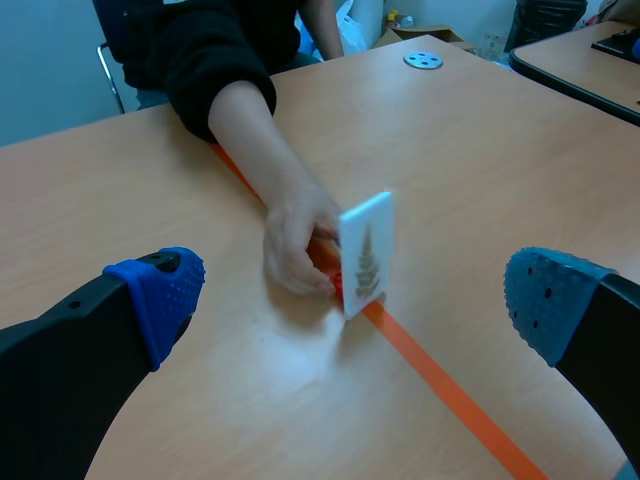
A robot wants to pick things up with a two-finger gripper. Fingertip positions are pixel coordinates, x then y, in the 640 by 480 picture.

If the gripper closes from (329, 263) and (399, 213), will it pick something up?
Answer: Yes

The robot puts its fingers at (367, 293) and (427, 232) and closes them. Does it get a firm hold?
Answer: No

